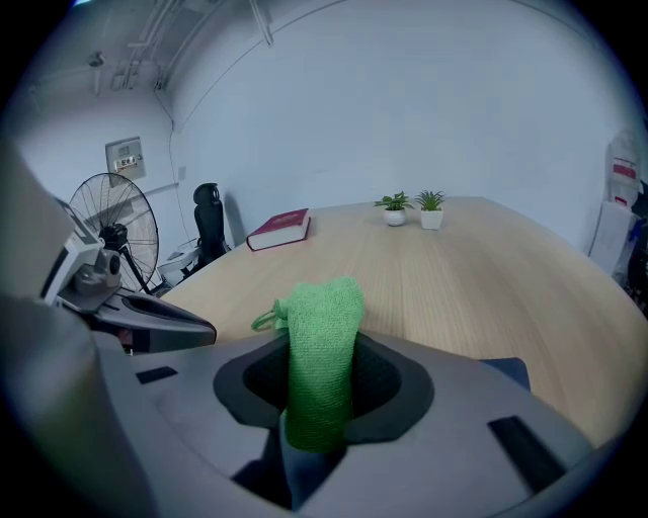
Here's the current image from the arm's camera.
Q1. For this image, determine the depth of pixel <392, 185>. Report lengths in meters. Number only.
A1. 0.740

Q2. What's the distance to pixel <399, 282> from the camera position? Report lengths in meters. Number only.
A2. 0.198

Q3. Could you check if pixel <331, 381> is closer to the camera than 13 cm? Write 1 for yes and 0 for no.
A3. 1

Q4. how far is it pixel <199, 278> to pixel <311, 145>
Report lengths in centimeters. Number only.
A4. 89.7

